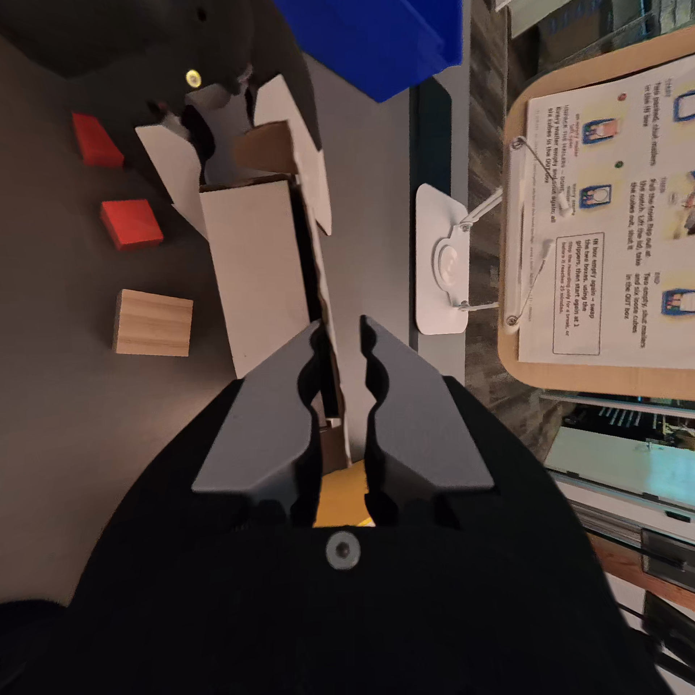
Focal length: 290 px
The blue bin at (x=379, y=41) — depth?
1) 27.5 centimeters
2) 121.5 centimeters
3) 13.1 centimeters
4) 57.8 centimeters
1
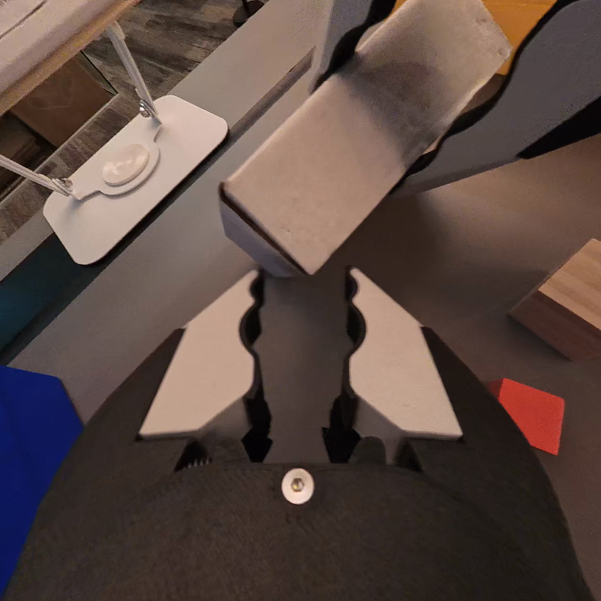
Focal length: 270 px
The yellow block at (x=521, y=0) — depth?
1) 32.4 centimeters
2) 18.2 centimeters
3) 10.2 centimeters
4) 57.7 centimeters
2
